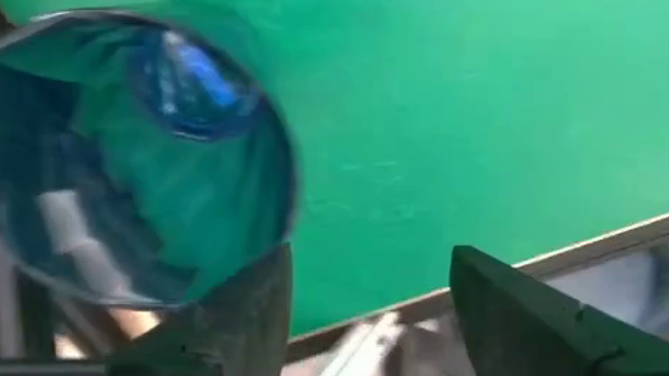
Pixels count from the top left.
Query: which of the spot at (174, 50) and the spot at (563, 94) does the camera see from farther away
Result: the spot at (563, 94)
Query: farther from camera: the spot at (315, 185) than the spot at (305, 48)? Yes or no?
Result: yes
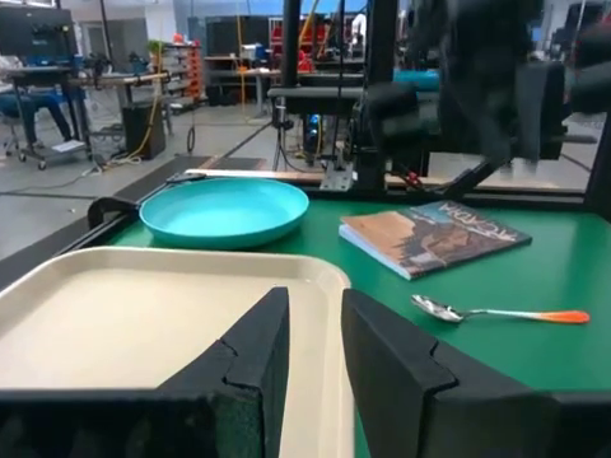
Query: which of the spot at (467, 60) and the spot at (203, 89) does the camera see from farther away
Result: the spot at (203, 89)
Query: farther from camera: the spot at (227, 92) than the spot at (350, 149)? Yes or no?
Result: yes
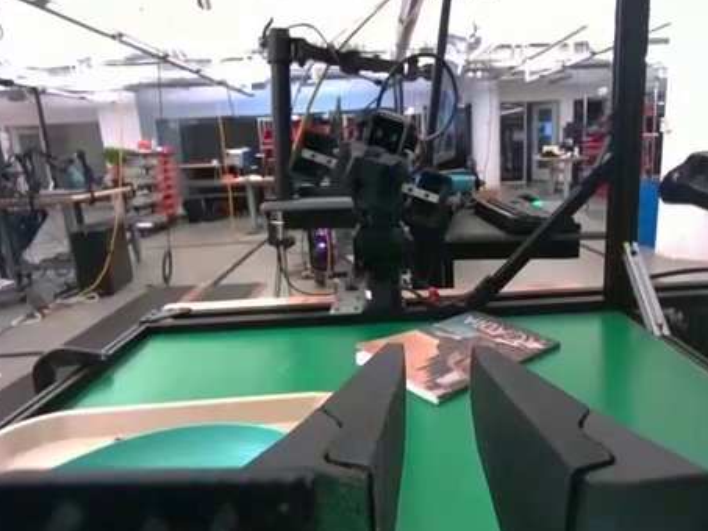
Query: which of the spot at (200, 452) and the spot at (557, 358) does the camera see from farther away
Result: the spot at (557, 358)
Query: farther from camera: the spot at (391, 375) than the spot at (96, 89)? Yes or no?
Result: no
